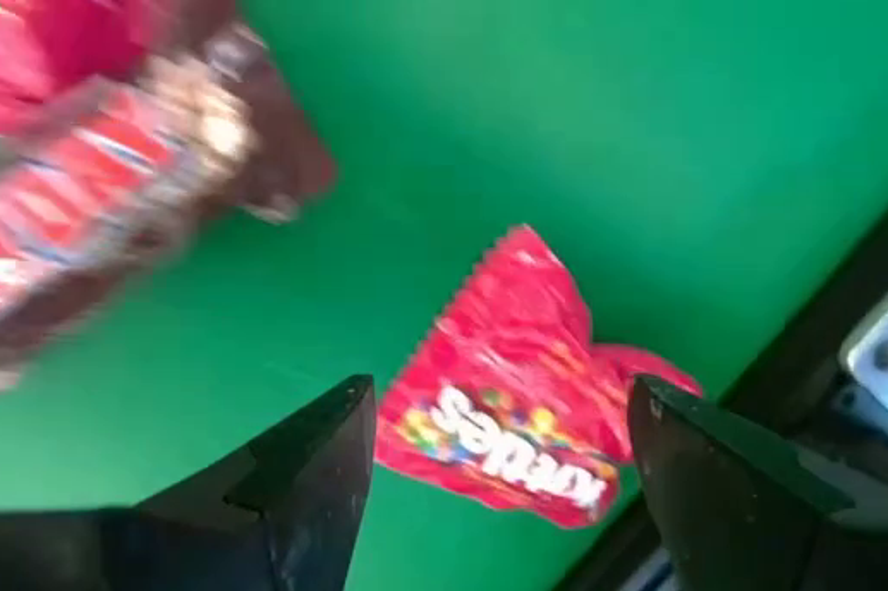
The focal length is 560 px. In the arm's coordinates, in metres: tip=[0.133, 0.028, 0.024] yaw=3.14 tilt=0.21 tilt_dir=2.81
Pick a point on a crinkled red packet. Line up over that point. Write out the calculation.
Crinkled red packet: at (507, 409)
Going straight down, the gripper lands at: (469, 327)
Error right in the picture ≈ 0.008 m
Error up in the picture ≈ -0.020 m
Picture right, in the arm's axes = (cos(yaw), sin(yaw)) = (cos(3.14), sin(3.14)) = (-1.000, 0.002)
Picture up, in the arm's axes = (-sin(yaw), cos(yaw)) = (-0.002, -1.000)
Move = error right · picture right + error up · picture up = 0.008 · (-1.000, 0.002) + (-0.020) · (-0.002, -1.000) = (-0.008, 0.020) m
New position = tip + move = (0.133, 0.028) + (-0.008, 0.020) = (0.125, 0.048) m
Distance to move = √((-0.008)² + 0.020²) = 0.022 m
Already lined up (within 0.02 m)? 0.022 ≥ 0.02, so no
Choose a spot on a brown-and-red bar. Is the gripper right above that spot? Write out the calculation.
Brown-and-red bar: at (97, 172)
Going straight down, the gripper lands at: (469, 327)
Error right in the picture ≈ -0.071 m
Error up in the picture ≈ 0.043 m
Picture right, in the arm's axes = (cos(yaw), sin(yaw)) = (cos(3.14), sin(3.14)) = (-1.000, 0.002)
Picture up, in the arm's axes = (-sin(yaw), cos(yaw)) = (-0.002, -1.000)
Move = error right · picture right + error up · picture up = -0.071 · (-1.000, 0.002) + 0.043 · (-0.002, -1.000) = (0.071, -0.043) m
New position = tip + move = (0.133, 0.028) + (0.071, -0.043) = (0.204, -0.015) m
Distance to move = √(0.071² + (-0.043)²) = 0.083 m
Lined up (within 0.02 m)? 0.083 ≥ 0.02, so no
